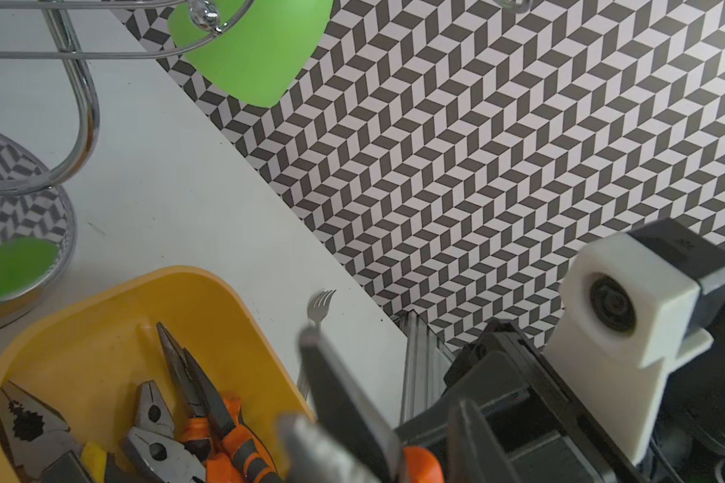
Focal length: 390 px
If this image is rotated 90 degrees clockwise, would the fork seen at (317, 303) end up above or below the gripper? Return JSON. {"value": "above"}
Turn this picture through a half turn: is the storage box seen at (124, 315) then on the right or left of it? Return JSON. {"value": "right"}
